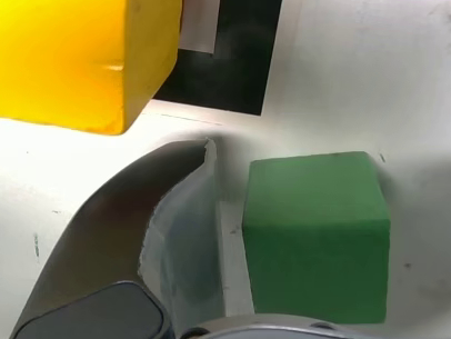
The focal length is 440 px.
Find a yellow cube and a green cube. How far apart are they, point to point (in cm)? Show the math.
Yellow cube: pixel (33, 19), depth ~ 5.9 cm
Green cube: pixel (316, 219), depth ~ 11.6 cm
Difference across the image ~ 6.1 cm
Depth difference = 11.6 - 5.9 = 5.7 cm
Distance = sqrt(difference across the image**2 + depth difference**2) = sqrt(6.1**2 + 5.7**2) = 8.3 cm
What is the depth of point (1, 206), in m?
0.181
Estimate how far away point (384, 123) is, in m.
0.141
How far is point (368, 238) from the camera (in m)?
0.115
